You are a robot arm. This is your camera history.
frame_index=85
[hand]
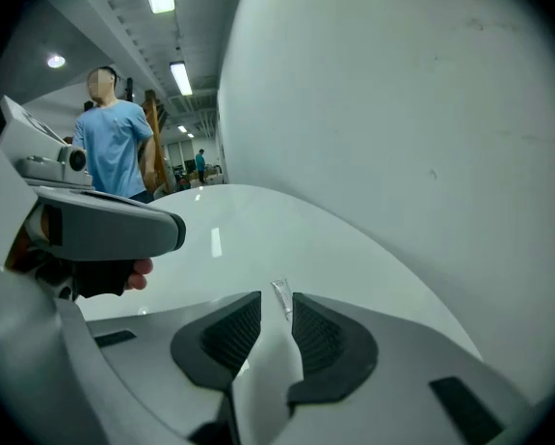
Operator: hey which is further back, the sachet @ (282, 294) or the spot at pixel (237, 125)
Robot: The spot at pixel (237, 125)
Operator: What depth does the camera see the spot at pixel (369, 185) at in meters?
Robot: Around 0.231 meters
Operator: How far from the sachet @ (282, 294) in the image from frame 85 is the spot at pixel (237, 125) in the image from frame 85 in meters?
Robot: Around 1.356 meters
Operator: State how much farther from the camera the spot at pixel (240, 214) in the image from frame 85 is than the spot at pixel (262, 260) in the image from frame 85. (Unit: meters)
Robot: Around 0.149 meters
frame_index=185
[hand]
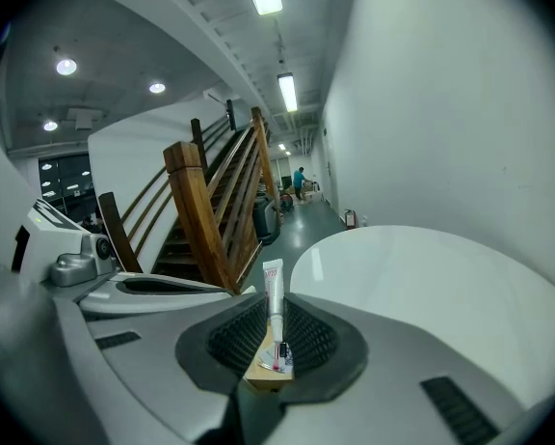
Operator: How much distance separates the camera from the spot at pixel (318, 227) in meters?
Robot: Around 2.665 meters
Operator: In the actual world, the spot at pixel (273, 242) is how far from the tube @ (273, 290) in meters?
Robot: Around 2.294 meters
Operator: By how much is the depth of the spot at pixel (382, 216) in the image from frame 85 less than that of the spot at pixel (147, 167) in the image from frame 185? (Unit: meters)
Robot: 1.466 meters
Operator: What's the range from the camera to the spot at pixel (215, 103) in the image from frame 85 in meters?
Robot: Around 3.077 meters
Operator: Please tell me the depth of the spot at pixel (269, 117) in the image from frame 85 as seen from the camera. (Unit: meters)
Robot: Around 0.515 meters
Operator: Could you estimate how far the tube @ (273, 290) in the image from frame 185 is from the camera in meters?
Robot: Around 0.107 meters
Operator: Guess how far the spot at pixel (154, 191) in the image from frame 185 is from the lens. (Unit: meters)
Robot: Around 1.803 meters
